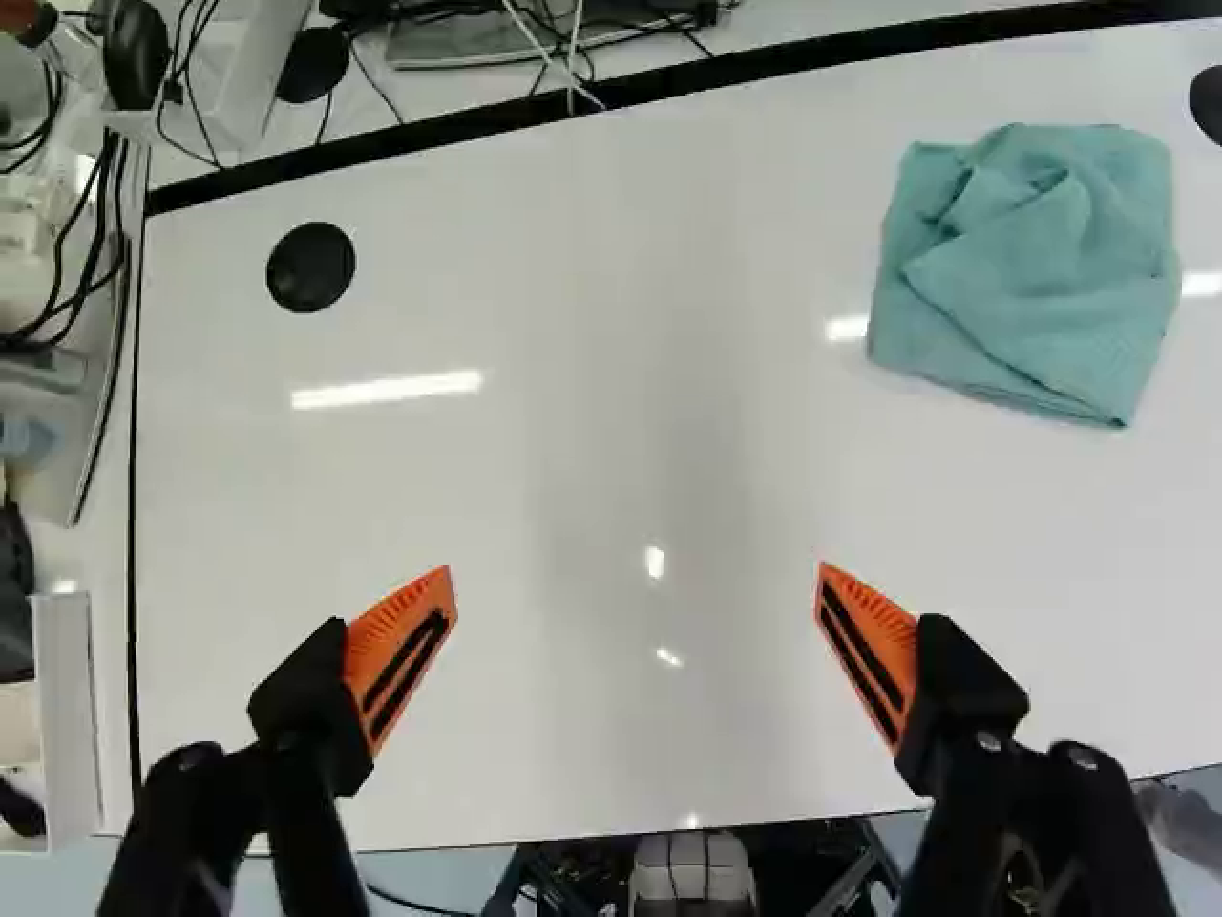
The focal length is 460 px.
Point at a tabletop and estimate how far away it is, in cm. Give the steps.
Pixel: (571, 495)
Endpoints: (657, 105), (717, 823)
Apparent size = √((717 − 657)² + (823 − 105)²) = 721 px
Real size ≈ 58.6 cm
Depth = focal length × real size / apparent size = 460 × 58.6 / 721 = 37.4 cm
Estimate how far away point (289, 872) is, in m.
0.081
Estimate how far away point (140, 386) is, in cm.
42.6
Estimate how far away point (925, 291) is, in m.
0.339
